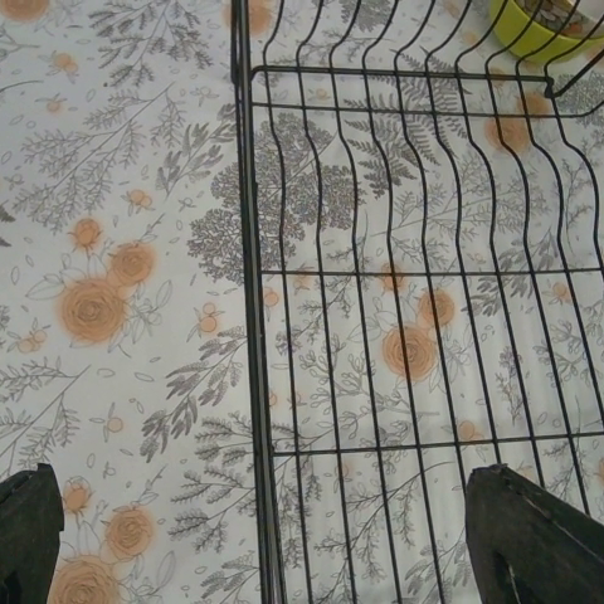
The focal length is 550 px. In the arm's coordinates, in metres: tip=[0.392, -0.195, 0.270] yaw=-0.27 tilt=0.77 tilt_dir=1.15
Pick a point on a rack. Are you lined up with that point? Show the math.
Rack: at (514, 219)
Where the gripper would land, going straight down: (203, 488)
Offset right in the picture: about 0.241 m
Offset up in the picture: about 0.199 m
Picture right, in the arm's axes = (cos(yaw), sin(yaw)) = (cos(-0.27), sin(-0.27)) = (0.964, -0.267)
Picture up, in the arm's axes = (-sin(yaw), cos(yaw)) = (0.267, 0.964)
Move = offset right * picture right + offset up * picture up = 0.241 * (0.964, -0.267) + 0.199 * (0.267, 0.964) = (0.285, 0.127) m
Goal = tip + move = (0.392, -0.195) + (0.285, 0.127) = (0.677, -0.068) m
Distance to move = sqrt(0.285^2 + 0.127^2) = 0.312 m
Lined up (within 0.02 m)? 0.312 >= 0.02, so no
